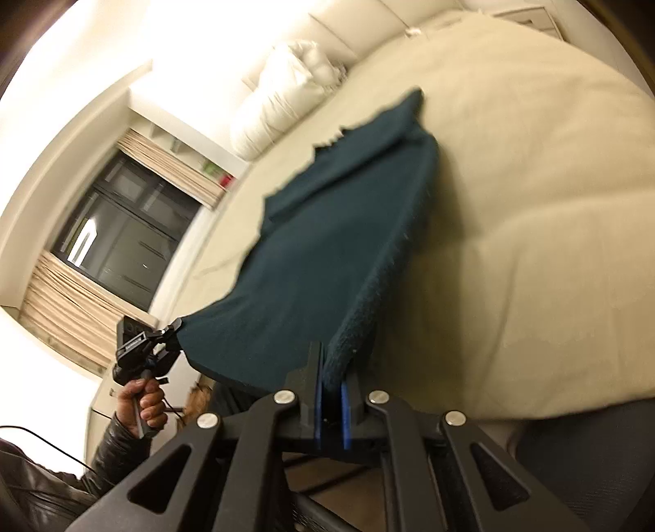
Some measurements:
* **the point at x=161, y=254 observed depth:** 99.0 in
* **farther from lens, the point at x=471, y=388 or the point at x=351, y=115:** the point at x=351, y=115
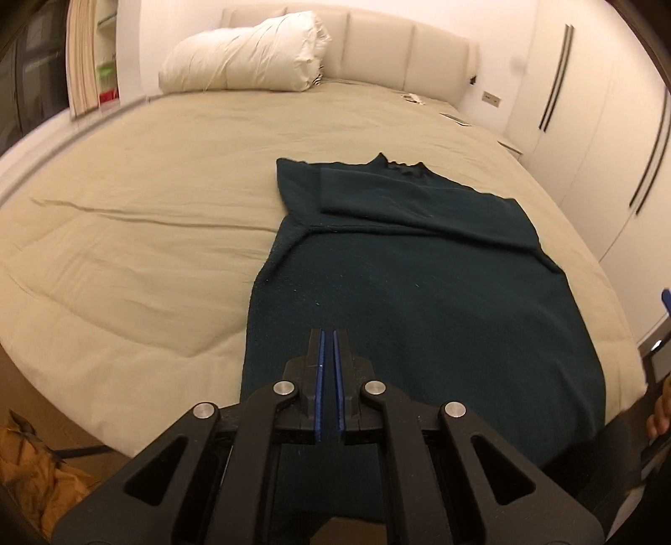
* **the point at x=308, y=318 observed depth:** 9.2 in
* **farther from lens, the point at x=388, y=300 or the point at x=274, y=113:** the point at x=274, y=113
